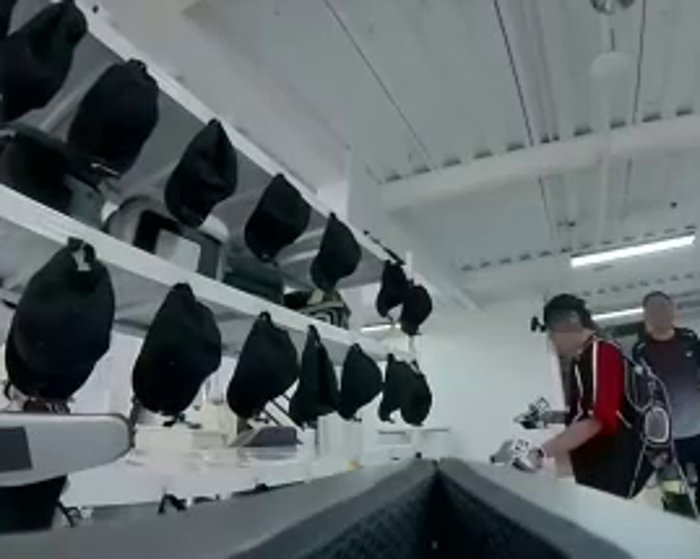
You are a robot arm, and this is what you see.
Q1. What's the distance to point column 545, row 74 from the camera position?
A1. Looking through the camera, point column 545, row 74 is about 1.83 metres away.

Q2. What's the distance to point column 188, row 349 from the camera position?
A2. Looking through the camera, point column 188, row 349 is about 0.70 metres away.

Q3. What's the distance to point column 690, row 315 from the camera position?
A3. Looking through the camera, point column 690, row 315 is about 3.94 metres away.

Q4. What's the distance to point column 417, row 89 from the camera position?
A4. Looking through the camera, point column 417, row 89 is about 2.07 metres away.

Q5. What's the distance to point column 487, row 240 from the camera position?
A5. Looking through the camera, point column 487, row 240 is about 3.77 metres away.

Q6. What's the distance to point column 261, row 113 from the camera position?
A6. Looking through the camera, point column 261, row 113 is about 2.07 metres away.

